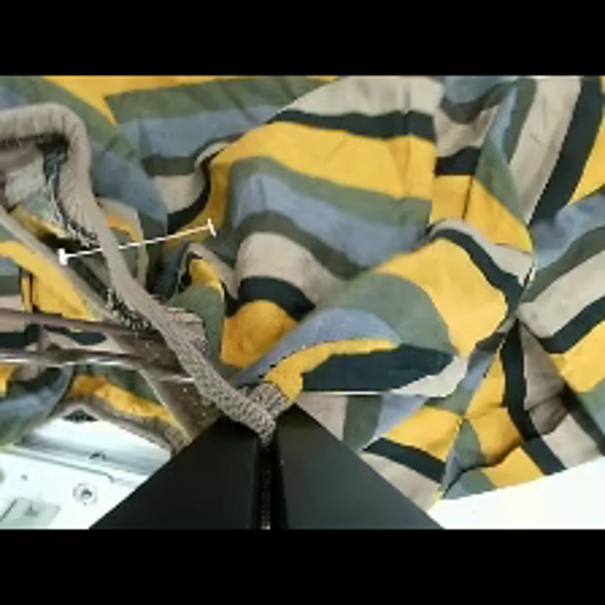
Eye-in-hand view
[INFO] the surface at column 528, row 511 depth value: 41.8 cm.
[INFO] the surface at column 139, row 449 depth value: 43.8 cm.
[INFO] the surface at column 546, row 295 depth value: 34.6 cm.
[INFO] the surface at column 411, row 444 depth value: 38.1 cm.
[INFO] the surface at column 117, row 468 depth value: 44.0 cm.
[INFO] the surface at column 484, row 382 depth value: 39.4 cm.
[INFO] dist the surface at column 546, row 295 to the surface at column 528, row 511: 16.0 cm.
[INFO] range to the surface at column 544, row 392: 39.6 cm.
